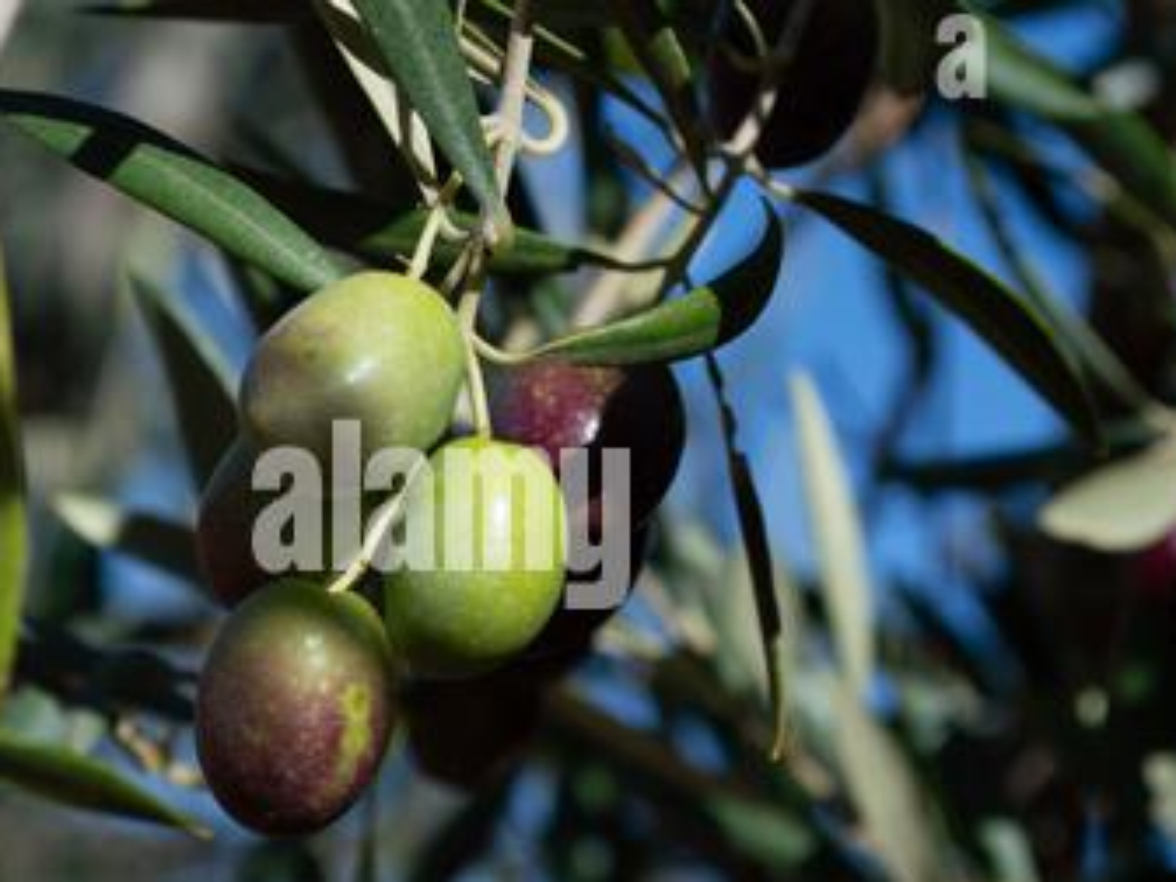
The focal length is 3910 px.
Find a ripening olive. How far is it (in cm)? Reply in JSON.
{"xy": [295, 708], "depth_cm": 32.0}
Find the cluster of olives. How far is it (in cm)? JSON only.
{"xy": [428, 610], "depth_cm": 32.2}
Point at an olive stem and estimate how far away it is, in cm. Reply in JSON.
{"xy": [376, 537], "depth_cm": 32.2}
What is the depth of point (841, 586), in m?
0.521
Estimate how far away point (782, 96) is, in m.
0.372
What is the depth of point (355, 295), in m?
0.315
